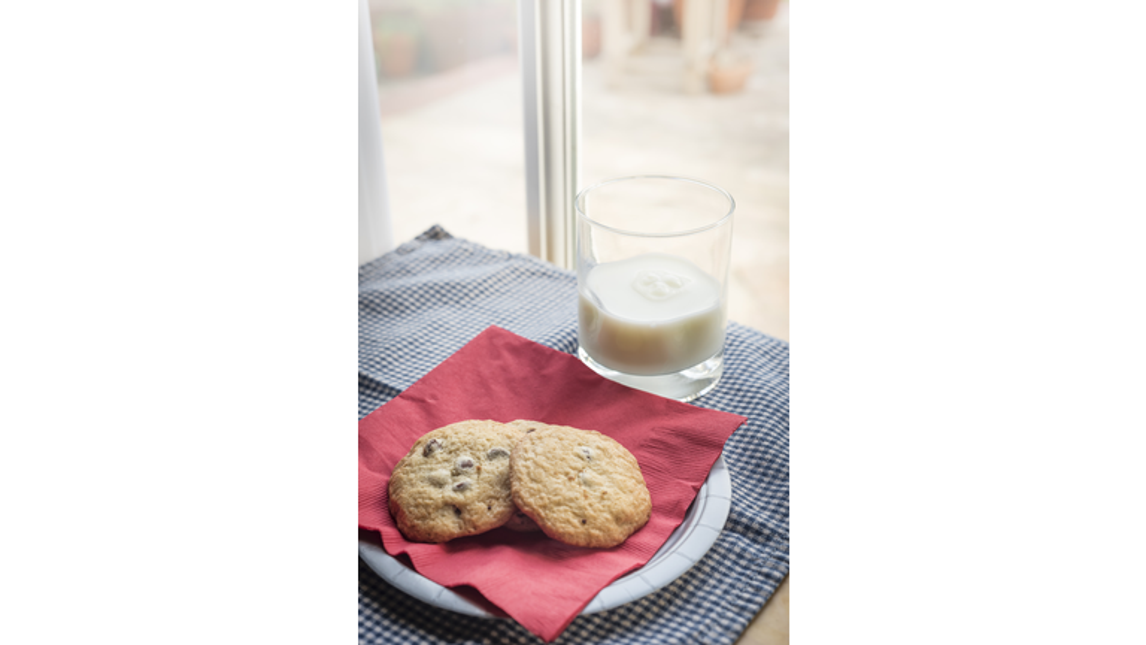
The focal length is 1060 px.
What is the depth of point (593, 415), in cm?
54.0
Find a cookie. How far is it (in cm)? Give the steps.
Location: (578, 485)
Opposite edges: (514, 447), (643, 524)
Apparent size = √((643 − 514)² + (524 − 447)²) = 150 px
True size ≈ 6.6 cm
Depth = focal length × true size / apparent size = 1060 × 6.6 / 150 = 46.6 cm
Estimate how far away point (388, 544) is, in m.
0.46
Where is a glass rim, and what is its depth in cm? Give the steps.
Location: (655, 235)
Opposite edges: (573, 205), (734, 208)
Apparent size = √((734 − 573)² + (208 − 205)²) = 161 px
True size ≈ 8.6 cm
Depth = focal length × true size / apparent size = 1060 × 8.6 / 161 = 56.6 cm
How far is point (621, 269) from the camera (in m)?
0.57
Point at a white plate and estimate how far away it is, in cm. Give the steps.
Location: (621, 587)
Opposite edges: (382, 578), (719, 533)
Apparent size = √((719 − 382)² + (578 − 533)²) = 340 px
True size ≈ 14.4 cm
Depth = focal length × true size / apparent size = 1060 × 14.4 / 340 = 44.9 cm
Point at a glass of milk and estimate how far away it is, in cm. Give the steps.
Location: (655, 281)
Opposite edges: (649, 176), (661, 394)
Apparent size = √((661 − 649)² + (394 − 176)²) = 218 px
True size ≈ 11.6 cm
Depth = focal length × true size / apparent size = 1060 × 11.6 / 218 = 56.4 cm
